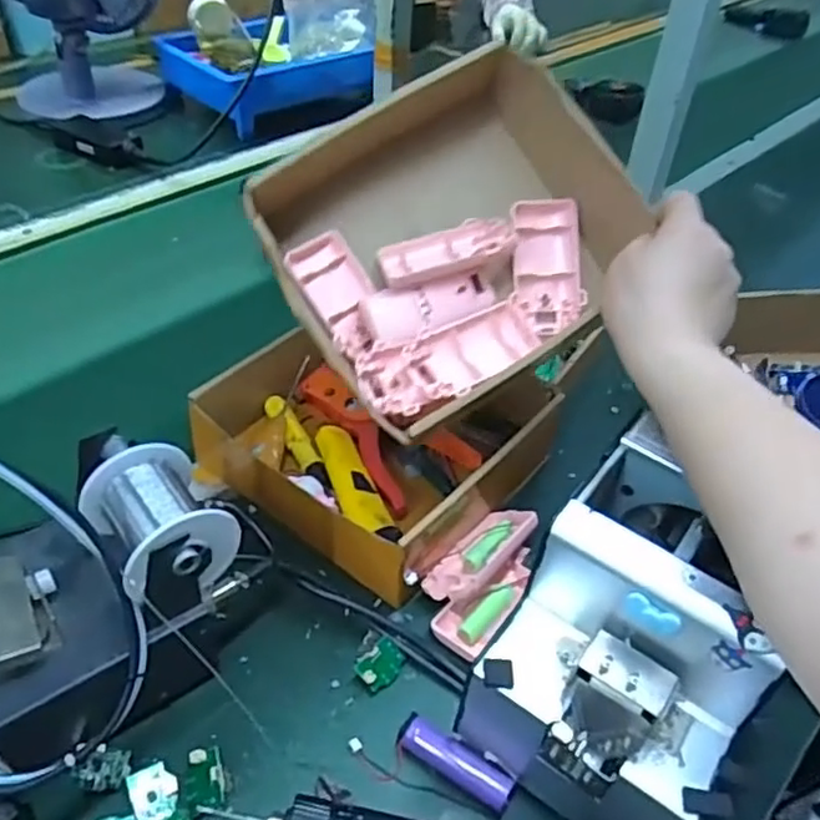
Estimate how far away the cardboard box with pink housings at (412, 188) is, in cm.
50.4
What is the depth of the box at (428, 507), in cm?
58.2
